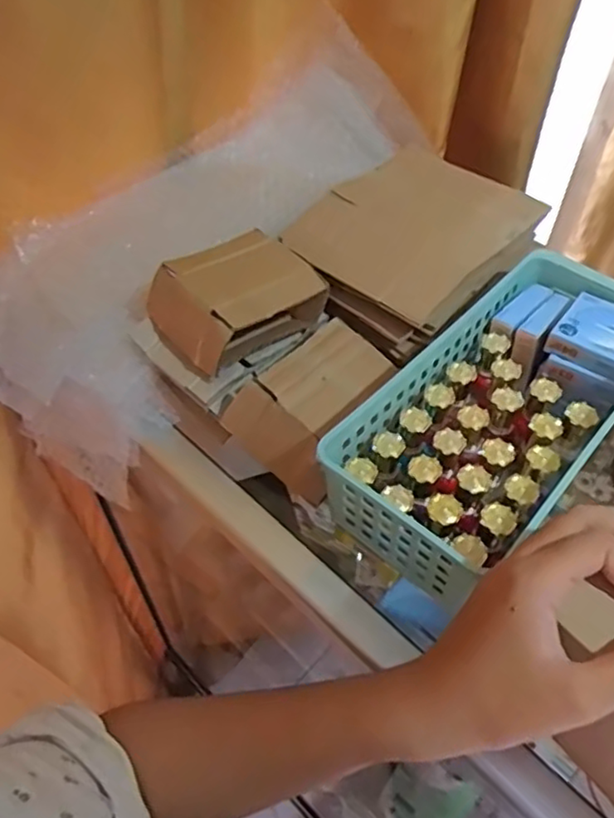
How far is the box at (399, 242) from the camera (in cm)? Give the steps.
Edge pixels: (282, 240), (548, 207)
Physical span ≈ 23.8 cm
Apparent span = sqrt((548 - 282)^2 + (240 - 207)^2) = 268 px
Focal length ≈ 630 px
Depth = focal length * physical span / apparent span = 630 * 23.8 / 268 = 55.9 cm
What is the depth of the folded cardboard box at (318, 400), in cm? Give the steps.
Edge pixels: (364, 339), (264, 467)
Physical span ≈ 12.8 cm
Apparent span = sqrt((364 - 264)^2 + (467 - 339)^2) = 162 px
Depth = focal length * physical span / apparent span = 630 * 12.8 / 162 = 49.8 cm
